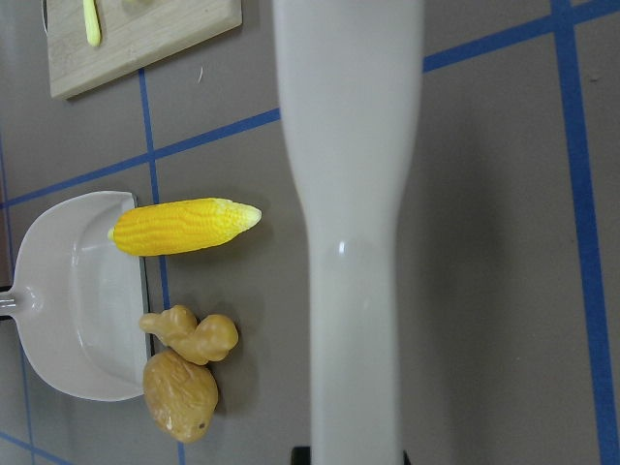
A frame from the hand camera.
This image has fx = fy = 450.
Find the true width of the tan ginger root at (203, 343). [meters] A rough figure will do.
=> 0.04
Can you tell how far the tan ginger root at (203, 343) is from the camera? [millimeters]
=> 409
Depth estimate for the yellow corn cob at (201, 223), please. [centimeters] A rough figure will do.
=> 38
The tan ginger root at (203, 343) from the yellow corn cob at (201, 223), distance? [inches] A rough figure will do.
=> 4
